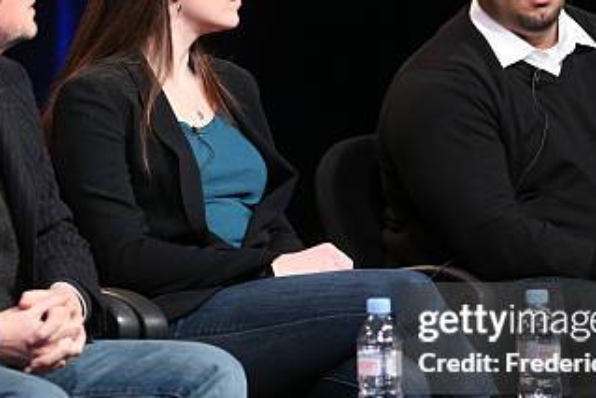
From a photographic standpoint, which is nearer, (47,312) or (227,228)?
(47,312)

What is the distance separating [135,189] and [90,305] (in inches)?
27.1

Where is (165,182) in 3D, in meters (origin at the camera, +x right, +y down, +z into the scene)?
(-0.24, -0.03, 6.79)

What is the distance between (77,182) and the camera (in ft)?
21.8

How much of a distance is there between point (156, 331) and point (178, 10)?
108 cm

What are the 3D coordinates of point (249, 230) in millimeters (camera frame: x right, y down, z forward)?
(-89, 58, 7027)

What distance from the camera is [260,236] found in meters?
7.05

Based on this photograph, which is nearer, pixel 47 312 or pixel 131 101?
pixel 47 312

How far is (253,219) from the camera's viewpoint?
7074mm

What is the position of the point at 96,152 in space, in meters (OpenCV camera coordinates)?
(-0.35, -0.08, 6.63)

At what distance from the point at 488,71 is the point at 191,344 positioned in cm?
204

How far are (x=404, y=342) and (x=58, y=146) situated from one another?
35.2 inches

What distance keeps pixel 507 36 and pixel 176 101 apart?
39.5 inches

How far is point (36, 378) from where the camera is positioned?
17.7ft

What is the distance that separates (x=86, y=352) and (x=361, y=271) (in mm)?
714

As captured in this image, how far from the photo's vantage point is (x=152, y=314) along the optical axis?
6.21 m

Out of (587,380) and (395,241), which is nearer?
(587,380)

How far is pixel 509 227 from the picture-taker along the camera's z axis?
729 centimetres

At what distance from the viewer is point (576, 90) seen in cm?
779

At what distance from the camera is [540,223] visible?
7.41m

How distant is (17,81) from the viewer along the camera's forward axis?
626 centimetres
